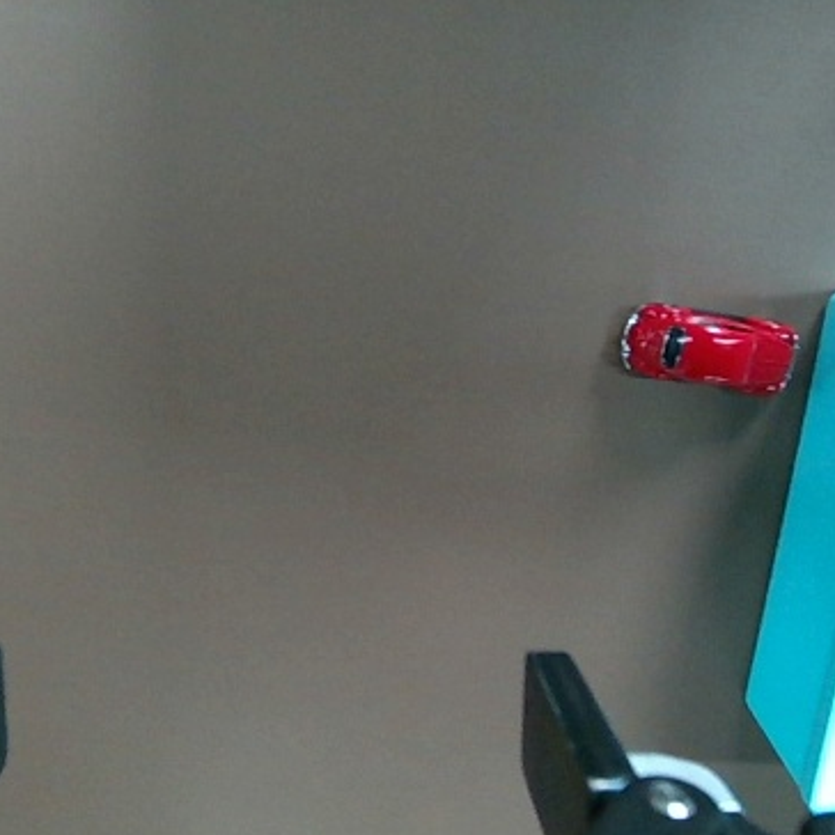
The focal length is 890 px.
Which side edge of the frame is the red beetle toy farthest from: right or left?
left
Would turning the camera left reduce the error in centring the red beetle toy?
no
